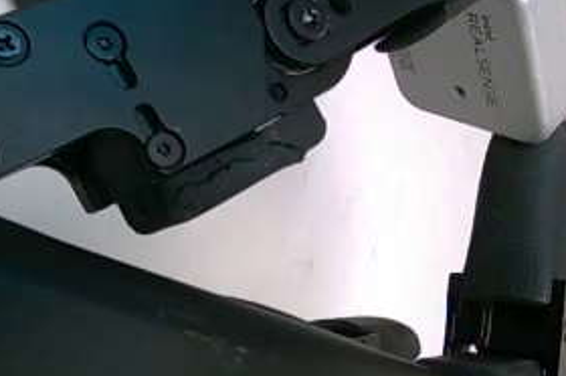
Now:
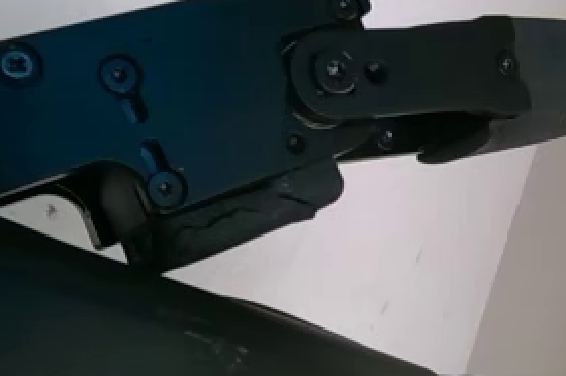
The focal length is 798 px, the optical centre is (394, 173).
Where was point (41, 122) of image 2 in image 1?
on the gripper
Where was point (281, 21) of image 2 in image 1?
on the gripper
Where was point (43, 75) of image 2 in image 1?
on the gripper
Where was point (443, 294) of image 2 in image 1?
out of view
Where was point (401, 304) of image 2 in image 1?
out of view
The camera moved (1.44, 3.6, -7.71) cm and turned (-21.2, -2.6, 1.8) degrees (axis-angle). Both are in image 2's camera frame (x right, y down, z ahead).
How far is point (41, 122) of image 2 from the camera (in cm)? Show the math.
In image 1: it moves with the camera, so can't triangulate
Depth by eye ≈ 7.3 cm
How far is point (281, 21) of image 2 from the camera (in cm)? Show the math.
In image 1: it moves with the camera, so can't triangulate
Depth by eye ≈ 8.8 cm
